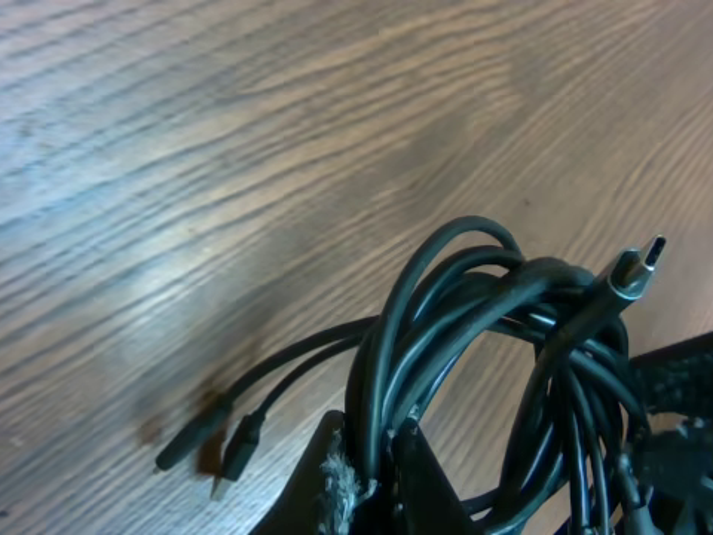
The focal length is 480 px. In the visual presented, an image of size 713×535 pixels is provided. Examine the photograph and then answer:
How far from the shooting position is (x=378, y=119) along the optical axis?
0.780 feet

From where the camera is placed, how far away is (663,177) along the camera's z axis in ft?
1.282

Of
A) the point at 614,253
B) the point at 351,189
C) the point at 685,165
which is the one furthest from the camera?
the point at 685,165

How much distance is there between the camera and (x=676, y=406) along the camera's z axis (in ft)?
0.459

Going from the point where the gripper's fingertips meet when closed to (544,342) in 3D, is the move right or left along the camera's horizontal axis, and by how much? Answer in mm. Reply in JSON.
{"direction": "right", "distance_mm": 46}

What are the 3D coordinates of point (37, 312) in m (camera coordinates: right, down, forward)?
(-0.103, 0.015, 0.161)

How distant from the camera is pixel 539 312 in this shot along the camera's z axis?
12.1 cm

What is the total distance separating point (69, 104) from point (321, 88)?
101mm

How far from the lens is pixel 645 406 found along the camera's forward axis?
140 mm

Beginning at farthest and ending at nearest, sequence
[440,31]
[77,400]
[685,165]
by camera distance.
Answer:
[685,165] > [440,31] > [77,400]

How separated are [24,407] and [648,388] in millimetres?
194

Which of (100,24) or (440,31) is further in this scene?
(440,31)

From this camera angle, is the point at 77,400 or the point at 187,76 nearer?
the point at 77,400

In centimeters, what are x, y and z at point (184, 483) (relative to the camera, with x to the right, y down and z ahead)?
(-6.3, 8.0, 18.1)

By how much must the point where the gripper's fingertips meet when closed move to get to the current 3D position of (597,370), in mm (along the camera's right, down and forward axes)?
(60, -6, 30)

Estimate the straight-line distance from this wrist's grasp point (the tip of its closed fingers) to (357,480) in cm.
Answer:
1.4

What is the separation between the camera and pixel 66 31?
17.0cm

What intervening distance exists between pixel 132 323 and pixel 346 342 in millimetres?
88

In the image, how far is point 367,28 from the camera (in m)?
0.238

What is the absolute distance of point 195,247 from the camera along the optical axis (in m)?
0.188

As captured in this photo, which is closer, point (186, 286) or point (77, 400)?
point (77, 400)

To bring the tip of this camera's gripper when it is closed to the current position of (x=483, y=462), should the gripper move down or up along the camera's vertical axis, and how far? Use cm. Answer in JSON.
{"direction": "down", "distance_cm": 7.4}

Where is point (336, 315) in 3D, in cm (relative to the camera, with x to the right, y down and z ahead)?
(-0.9, 2.2, 21.9)

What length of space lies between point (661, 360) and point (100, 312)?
0.181m

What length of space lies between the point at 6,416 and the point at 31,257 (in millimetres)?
50

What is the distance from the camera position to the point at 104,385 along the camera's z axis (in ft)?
0.556
